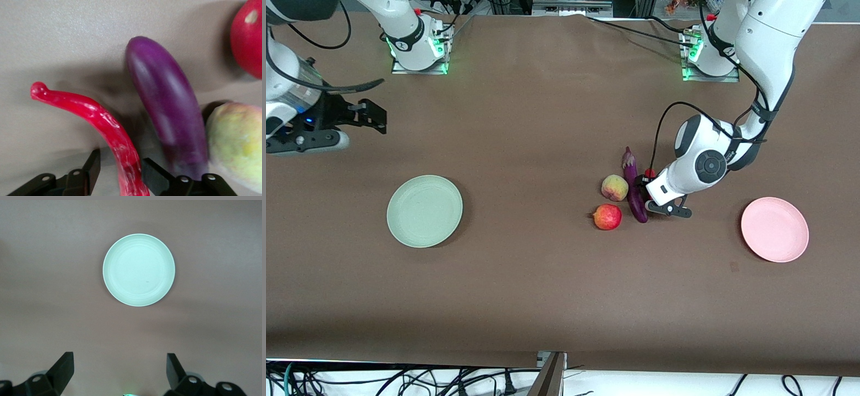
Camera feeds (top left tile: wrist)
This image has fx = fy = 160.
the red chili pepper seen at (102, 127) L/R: left
